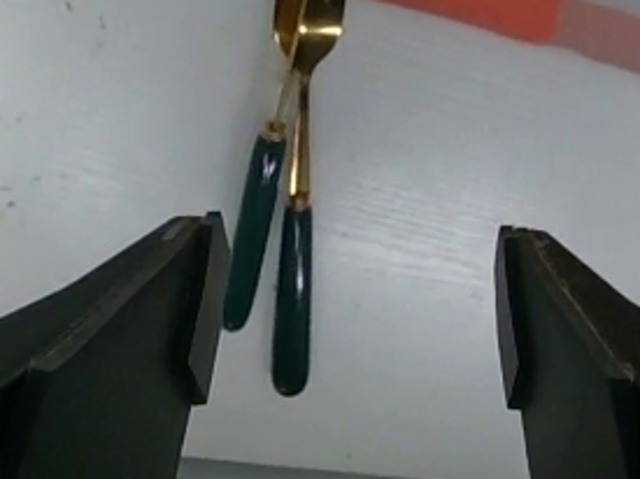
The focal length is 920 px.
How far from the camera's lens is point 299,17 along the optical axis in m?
0.301

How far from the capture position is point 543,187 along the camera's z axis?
1.171 feet

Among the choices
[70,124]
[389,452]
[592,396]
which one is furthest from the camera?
[389,452]

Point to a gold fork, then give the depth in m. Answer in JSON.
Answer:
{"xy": [303, 77], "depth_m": 0.317}

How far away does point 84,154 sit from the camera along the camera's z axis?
0.319 m

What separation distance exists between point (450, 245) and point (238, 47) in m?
0.117

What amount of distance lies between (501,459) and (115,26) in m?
0.256

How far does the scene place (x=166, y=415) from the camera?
133 mm

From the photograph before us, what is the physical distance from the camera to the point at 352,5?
30.8cm

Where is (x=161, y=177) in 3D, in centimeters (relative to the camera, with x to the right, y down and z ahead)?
(-5.5, -2.2, 32.8)

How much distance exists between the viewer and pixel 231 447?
39.1cm

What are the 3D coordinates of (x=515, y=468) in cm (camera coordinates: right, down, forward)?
(9.0, 10.5, 42.6)

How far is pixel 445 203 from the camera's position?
1.159 ft

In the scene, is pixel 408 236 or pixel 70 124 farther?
pixel 408 236

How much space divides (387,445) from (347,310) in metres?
0.074

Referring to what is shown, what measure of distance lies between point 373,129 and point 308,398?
12.0 centimetres

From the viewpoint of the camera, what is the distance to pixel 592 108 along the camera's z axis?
13.52 inches

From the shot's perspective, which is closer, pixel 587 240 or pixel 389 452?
pixel 587 240
